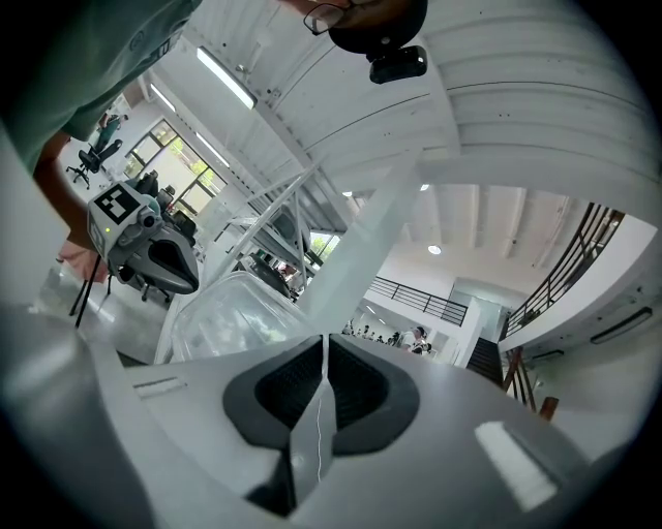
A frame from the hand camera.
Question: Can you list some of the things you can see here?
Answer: I can see gripper jaws, a clear plastic container, office chairs, ceiling lights, windows, railings and part of a person wearing glasses.

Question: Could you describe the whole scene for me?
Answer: This is a wide, fisheye view of a bright indoor space with a white beamed ceiling, windows and an upper level with dark railings. Gripper jaws fill the bottom of the view, with a clear container just beyond them. A person leans in at the top left, near a second gripper-like device.

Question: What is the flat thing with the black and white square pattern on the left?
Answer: It is a square visual marker, like a simple printed code, attached to a gripper-like device.

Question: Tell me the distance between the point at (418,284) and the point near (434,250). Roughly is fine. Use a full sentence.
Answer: The distance of the point at (418,284) from the point near (434,250) is about 1.8 m.

